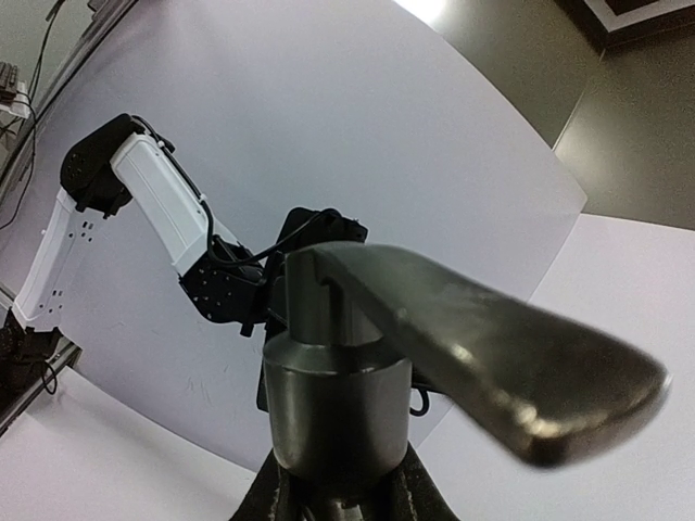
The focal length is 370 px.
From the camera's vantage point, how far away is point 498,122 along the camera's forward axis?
703mm

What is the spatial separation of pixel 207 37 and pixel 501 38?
97.1 centimetres

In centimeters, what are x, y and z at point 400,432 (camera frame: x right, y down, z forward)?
(1.3, 3.7, 7.3)

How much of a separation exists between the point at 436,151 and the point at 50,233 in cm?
65.4

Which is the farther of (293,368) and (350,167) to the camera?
(350,167)

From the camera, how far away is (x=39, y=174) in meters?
0.54

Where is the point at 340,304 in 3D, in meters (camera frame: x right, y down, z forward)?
(0.000, 0.008, 0.070)

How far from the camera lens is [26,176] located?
52.5cm

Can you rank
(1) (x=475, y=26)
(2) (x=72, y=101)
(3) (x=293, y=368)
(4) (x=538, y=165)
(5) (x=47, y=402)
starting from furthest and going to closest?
1. (1) (x=475, y=26)
2. (4) (x=538, y=165)
3. (2) (x=72, y=101)
4. (5) (x=47, y=402)
5. (3) (x=293, y=368)

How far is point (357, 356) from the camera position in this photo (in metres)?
0.07

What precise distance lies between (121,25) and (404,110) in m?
0.57

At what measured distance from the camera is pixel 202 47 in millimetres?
564

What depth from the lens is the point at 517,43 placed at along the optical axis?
3.421 ft

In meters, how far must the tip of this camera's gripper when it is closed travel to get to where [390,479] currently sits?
0.03

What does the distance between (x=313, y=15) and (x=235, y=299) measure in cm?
56.9

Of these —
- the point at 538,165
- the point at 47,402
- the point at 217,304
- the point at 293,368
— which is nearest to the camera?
the point at 293,368

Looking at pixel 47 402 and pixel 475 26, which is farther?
pixel 475 26

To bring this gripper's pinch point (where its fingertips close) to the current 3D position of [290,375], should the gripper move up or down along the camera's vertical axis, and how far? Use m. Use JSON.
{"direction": "up", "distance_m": 0.030}

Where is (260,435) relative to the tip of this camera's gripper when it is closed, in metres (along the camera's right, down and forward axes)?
(-0.169, 0.315, 0.622)

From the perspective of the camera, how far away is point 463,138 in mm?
693

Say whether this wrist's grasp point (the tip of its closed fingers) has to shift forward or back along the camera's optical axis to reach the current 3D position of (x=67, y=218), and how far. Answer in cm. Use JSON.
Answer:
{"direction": "forward", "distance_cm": 27.1}

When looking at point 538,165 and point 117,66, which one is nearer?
point 117,66

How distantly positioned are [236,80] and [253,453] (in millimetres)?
741

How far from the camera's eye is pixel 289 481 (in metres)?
0.07

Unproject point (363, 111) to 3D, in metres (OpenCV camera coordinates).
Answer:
(0.043, -0.273, 0.645)

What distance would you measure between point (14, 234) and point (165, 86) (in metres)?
0.42

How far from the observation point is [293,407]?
69mm
